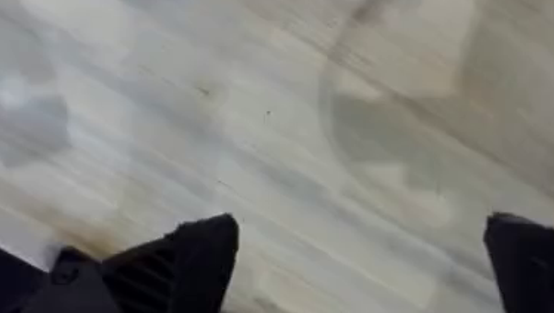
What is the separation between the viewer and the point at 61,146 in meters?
0.489

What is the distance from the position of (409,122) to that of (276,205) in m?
0.132

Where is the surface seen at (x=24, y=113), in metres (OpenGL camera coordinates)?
(-0.206, 0.034, -0.487)

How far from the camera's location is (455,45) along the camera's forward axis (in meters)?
0.385

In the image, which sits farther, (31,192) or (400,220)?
(31,192)

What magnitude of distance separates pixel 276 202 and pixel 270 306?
0.344ft

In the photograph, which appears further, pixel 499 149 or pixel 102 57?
pixel 102 57

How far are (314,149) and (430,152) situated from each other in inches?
3.62

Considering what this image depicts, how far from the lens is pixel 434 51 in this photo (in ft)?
1.280

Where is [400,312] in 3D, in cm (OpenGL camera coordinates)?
(10.9, -13.9, -46.5)

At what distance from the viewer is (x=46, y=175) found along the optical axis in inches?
19.78

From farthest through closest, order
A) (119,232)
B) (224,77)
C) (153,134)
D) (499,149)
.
(119,232) > (153,134) > (224,77) > (499,149)

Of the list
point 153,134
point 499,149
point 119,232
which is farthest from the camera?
point 119,232

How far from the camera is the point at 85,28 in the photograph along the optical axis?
450mm

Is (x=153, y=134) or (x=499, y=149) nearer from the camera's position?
(x=499, y=149)

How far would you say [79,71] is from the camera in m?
0.463

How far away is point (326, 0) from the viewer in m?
0.399

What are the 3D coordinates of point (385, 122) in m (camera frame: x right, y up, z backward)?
(0.084, 0.027, -0.415)

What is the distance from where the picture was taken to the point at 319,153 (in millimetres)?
436

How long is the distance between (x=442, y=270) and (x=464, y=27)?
0.200 meters

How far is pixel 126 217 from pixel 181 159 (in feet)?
0.261

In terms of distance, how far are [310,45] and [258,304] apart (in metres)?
0.239

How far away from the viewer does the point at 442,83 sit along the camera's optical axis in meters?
0.396
